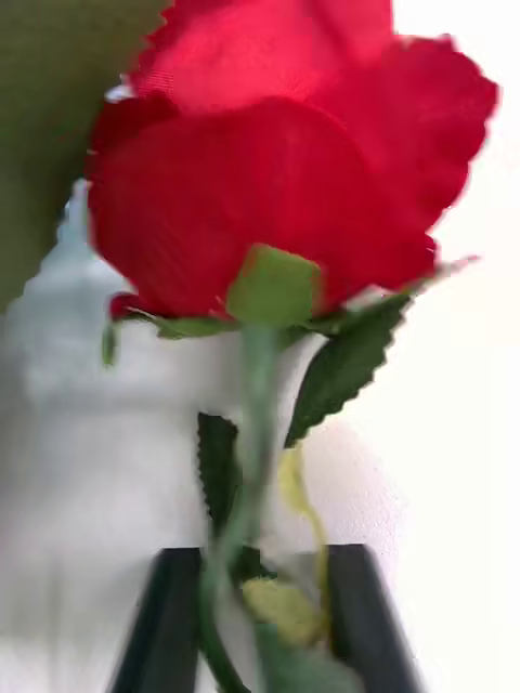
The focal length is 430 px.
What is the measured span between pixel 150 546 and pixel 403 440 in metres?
0.074

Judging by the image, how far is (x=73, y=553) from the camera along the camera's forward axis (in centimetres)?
12.1

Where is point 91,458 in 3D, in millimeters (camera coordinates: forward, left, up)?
(125, 48, -33)

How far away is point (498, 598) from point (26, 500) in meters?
0.129

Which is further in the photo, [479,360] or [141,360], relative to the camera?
[141,360]

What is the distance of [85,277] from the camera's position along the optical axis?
0.138 metres

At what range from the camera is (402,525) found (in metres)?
0.102

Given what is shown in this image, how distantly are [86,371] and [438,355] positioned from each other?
0.101 meters

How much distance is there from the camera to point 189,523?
11.5 centimetres

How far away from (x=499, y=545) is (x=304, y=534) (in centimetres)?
4.5

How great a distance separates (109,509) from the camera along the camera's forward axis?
12.1 centimetres

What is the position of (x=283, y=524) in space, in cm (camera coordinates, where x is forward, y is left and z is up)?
(10.8, -0.7, -4.5)

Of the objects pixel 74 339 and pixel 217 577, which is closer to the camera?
pixel 217 577

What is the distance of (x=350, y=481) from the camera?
10.6 centimetres

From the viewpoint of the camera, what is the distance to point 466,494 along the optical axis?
0.100m

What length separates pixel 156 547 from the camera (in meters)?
0.115

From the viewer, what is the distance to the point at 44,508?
0.413 ft

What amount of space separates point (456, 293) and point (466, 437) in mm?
36

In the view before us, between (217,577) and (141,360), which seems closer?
(217,577)

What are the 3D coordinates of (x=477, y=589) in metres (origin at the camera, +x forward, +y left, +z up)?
(0.096, -0.051, -0.055)

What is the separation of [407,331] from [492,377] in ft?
0.074
